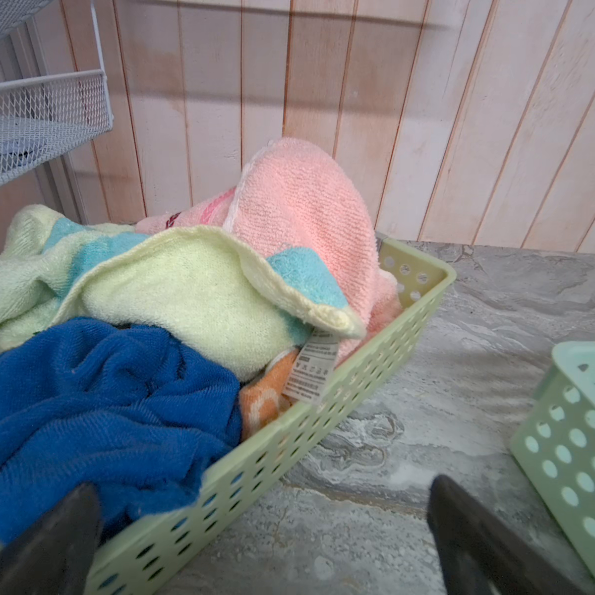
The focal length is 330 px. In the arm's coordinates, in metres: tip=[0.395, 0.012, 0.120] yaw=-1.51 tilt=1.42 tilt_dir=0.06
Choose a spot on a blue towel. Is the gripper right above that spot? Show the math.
Blue towel: pixel (104, 412)
Where the gripper would land: below the picture
Gap right in the picture ≈ -0.055 m
Gap up in the picture ≈ 0.031 m
Picture right, in the arm's axes = (cos(yaw), sin(yaw)) = (cos(-1.51), sin(-1.51)) = (0.061, -0.998)
Picture up, in the arm's axes = (-sin(yaw), cos(yaw)) = (0.998, 0.061)
Move = gap right · picture right + gap up · picture up = -0.055 · (0.061, -0.998) + 0.031 · (0.998, 0.061) = (0.028, 0.057) m
Target = tip + move = (0.395, 0.012) + (0.028, 0.057) = (0.423, 0.069) m
Length of the move = √(0.028² + 0.057²) = 0.064 m
Lined up (within 0.02 m)? 0.064 ≥ 0.02, so no
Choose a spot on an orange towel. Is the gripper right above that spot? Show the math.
Orange towel: pixel (261, 407)
Where the gripper would land: below the picture
Gap right in the picture ≈ 0.001 m
Gap up in the picture ≈ 0.055 m
Picture right, in the arm's axes = (cos(yaw), sin(yaw)) = (cos(-1.51), sin(-1.51)) = (0.061, -0.998)
Picture up, in the arm's axes = (-sin(yaw), cos(yaw)) = (0.998, 0.061)
Move = gap right · picture right + gap up · picture up = 0.001 · (0.061, -0.998) + 0.055 · (0.998, 0.061) = (0.055, 0.002) m
Target = tip + move = (0.395, 0.012) + (0.055, 0.002) = (0.450, 0.014) m
Length of the move = √(0.055² + 0.002²) = 0.055 m
Lined up (within 0.02 m)? 0.055 ≥ 0.02, so no
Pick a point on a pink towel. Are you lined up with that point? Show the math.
Pink towel: pixel (305, 207)
Where the gripper would land: below the picture
Gap right in the picture ≈ 0.030 m
Gap up in the picture ≈ 0.156 m
Picture right, in the arm's axes = (cos(yaw), sin(yaw)) = (cos(-1.51), sin(-1.51)) = (0.061, -0.998)
Picture up, in the arm's axes = (-sin(yaw), cos(yaw)) = (0.998, 0.061)
Move = gap right · picture right + gap up · picture up = 0.030 · (0.061, -0.998) + 0.156 · (0.998, 0.061) = (0.158, -0.020) m
Target = tip + move = (0.395, 0.012) + (0.158, -0.020) = (0.553, -0.008) m
Length of the move = √(0.158² + (-0.020)²) = 0.159 m
Lined up (within 0.02 m)? 0.159 ≥ 0.02, so no
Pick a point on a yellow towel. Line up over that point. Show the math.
Yellow towel: pixel (189, 293)
Where the gripper would land: below the picture
Gap right in the picture ≈ -0.035 m
Gap up in the picture ≈ 0.096 m
Picture right, in the arm's axes = (cos(yaw), sin(yaw)) = (cos(-1.51), sin(-1.51)) = (0.061, -0.998)
Picture up, in the arm's axes = (-sin(yaw), cos(yaw)) = (0.998, 0.061)
Move = gap right · picture right + gap up · picture up = -0.035 · (0.061, -0.998) + 0.096 · (0.998, 0.061) = (0.094, 0.041) m
Target = tip + move = (0.395, 0.012) + (0.094, 0.041) = (0.489, 0.053) m
Length of the move = √(0.094² + 0.041²) = 0.103 m
Lined up already (within 0.02 m)? 0.103 ≥ 0.02, so no
